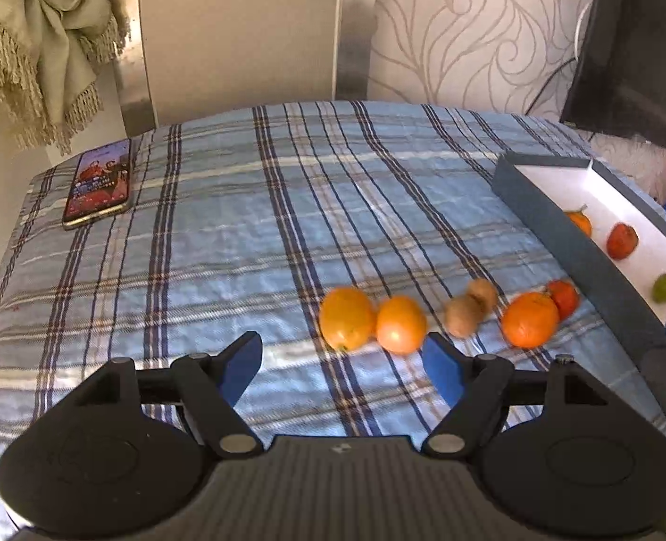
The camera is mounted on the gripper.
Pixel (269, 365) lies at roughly 0.19 m from the camera.
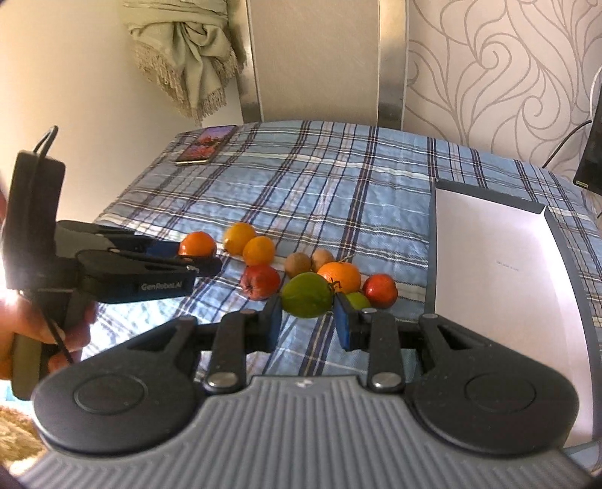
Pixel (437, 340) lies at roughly 0.07 m from the camera.
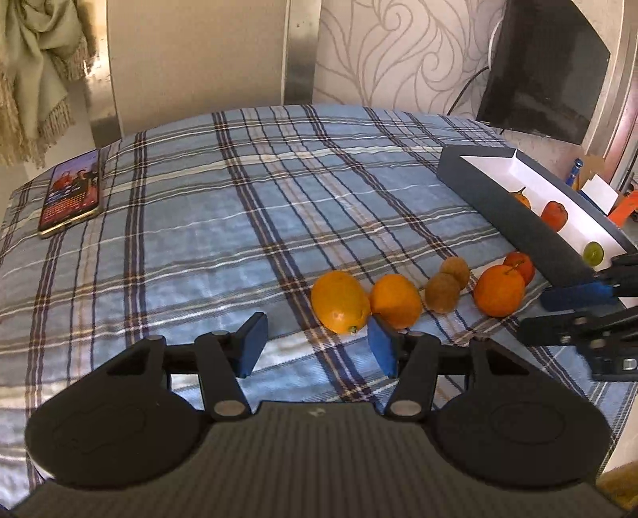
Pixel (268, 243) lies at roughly 0.22 m from the camera.
